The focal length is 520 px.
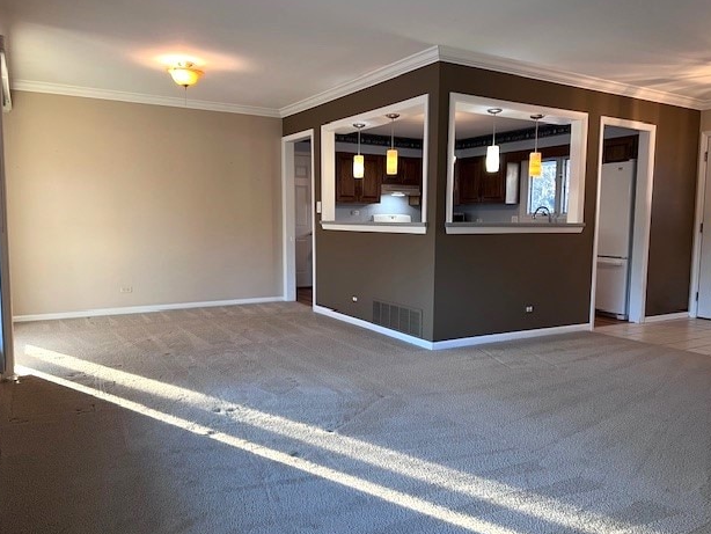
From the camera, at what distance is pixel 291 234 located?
732 cm

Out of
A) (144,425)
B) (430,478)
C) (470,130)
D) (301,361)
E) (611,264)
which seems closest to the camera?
(430,478)

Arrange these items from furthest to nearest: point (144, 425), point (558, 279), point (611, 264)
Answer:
1. point (611, 264)
2. point (558, 279)
3. point (144, 425)

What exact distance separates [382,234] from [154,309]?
316cm

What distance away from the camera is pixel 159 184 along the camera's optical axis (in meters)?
6.44

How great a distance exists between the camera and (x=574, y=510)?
2162 mm

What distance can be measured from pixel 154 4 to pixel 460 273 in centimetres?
323

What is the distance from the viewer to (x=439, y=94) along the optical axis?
446 cm

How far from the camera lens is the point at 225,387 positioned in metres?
3.63

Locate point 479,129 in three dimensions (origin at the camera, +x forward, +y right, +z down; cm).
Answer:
(806, 194, -215)

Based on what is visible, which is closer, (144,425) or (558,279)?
(144,425)

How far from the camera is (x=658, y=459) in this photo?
2.62m

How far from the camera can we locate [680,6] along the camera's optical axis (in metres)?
3.48

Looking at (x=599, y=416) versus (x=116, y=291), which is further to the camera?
(x=116, y=291)

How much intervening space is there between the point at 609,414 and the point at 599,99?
3.63 metres

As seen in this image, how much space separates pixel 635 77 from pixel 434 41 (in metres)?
2.38

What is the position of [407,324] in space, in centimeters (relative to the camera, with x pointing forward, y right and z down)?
(498, 50, 56)

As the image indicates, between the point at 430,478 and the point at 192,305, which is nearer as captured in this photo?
the point at 430,478

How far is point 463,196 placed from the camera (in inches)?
359

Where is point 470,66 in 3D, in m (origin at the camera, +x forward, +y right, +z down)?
(4.59, 1.02, -1.78)

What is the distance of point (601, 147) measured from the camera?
546 cm

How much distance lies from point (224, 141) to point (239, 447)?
496cm

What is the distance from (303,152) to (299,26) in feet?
14.8
